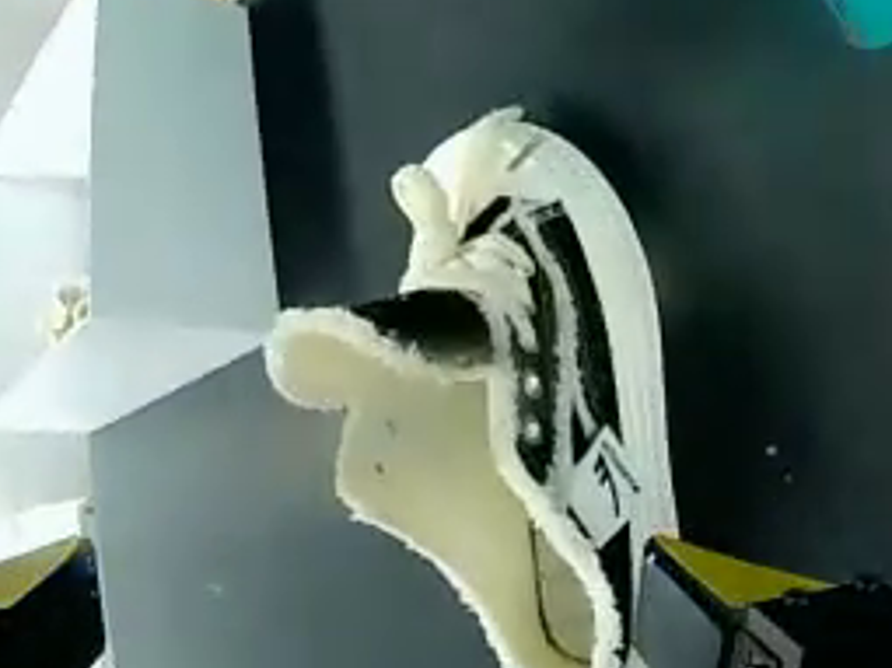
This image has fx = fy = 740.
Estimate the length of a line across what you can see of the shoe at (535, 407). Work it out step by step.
Real span ≈ 14.4 cm
Edge pixels: (398, 536), (653, 297)
Apparent span = √((653 − 398)² + (536 − 297)²) = 349 px
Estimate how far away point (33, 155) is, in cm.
72.7
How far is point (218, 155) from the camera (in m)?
0.52
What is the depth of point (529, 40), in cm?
36.7
